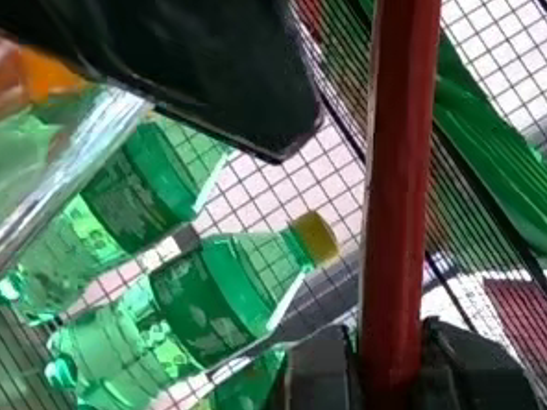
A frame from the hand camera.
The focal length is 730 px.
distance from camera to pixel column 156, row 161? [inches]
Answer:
13.7 in
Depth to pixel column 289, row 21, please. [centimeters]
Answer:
6.5 cm
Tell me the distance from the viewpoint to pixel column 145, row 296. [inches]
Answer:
14.7 in
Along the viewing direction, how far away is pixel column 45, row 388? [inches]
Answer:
13.7 in
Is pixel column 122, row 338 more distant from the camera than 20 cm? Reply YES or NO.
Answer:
YES
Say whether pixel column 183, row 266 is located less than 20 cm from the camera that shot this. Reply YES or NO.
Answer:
NO
